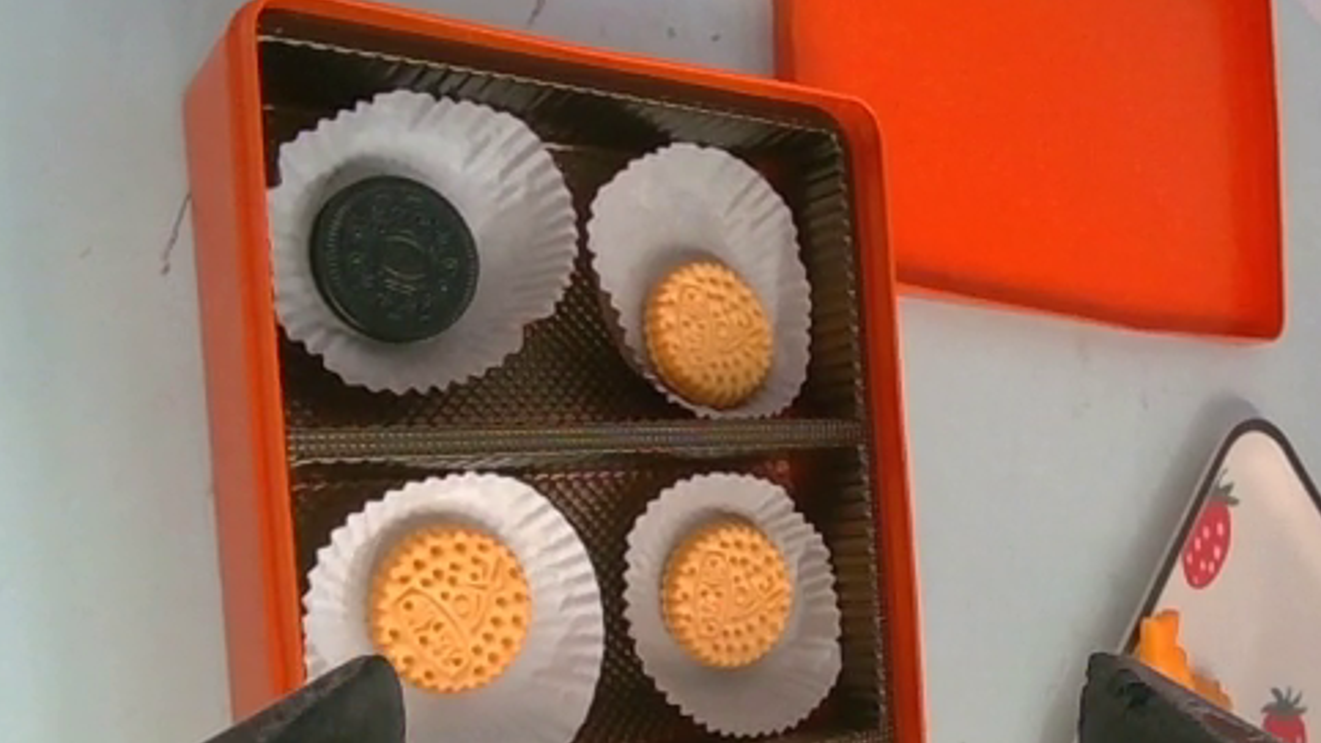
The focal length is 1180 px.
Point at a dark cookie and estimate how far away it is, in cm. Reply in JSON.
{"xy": [390, 256], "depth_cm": 32.7}
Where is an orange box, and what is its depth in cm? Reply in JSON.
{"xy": [220, 371], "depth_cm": 29.4}
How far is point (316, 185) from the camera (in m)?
0.32
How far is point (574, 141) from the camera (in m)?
0.36
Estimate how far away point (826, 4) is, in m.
0.44
